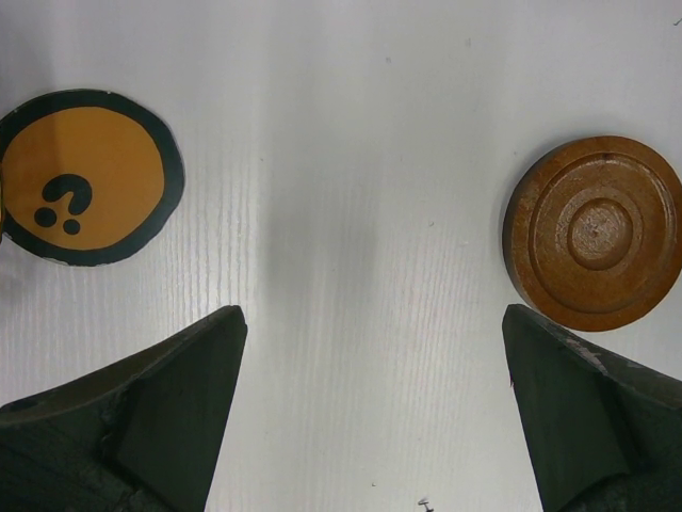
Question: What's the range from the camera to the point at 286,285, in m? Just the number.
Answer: 0.244

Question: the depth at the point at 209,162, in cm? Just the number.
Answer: 23.3

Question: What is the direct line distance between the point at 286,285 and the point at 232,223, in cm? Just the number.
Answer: 4.1

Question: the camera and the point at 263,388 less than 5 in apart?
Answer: no

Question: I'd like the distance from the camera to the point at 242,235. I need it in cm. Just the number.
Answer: 23.9

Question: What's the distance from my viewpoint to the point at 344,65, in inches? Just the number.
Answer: 9.1

